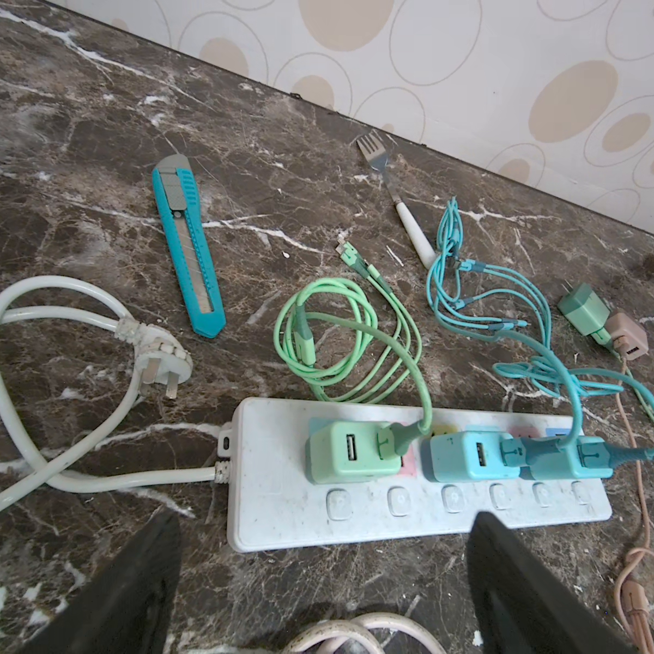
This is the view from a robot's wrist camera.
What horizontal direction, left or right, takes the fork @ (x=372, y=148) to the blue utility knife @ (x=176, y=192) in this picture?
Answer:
left
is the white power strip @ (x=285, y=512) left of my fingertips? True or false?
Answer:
True.
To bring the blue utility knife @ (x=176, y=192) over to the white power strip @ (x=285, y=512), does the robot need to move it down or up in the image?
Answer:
down
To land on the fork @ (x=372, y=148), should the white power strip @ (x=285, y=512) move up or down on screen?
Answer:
up
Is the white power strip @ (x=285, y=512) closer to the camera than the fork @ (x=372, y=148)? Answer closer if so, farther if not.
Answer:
closer
